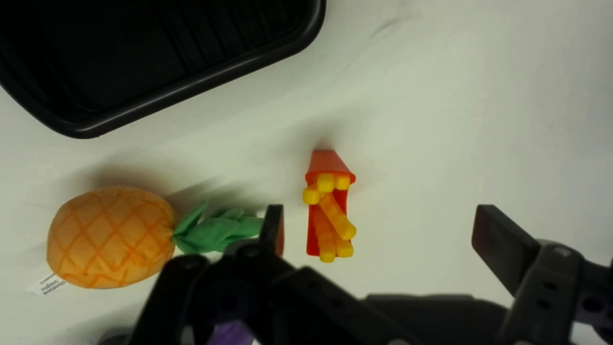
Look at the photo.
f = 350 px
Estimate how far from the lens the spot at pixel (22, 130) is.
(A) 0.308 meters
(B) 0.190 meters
(A) 0.308 meters

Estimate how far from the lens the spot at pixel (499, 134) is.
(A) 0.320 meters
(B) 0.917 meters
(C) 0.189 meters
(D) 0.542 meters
(A) 0.320 meters

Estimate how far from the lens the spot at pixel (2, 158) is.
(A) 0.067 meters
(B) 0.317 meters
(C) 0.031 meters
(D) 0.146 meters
(B) 0.317 meters

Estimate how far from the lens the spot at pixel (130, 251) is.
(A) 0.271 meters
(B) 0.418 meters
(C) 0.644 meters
(A) 0.271 meters

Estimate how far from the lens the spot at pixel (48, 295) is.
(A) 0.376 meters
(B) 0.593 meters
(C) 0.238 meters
(A) 0.376 meters

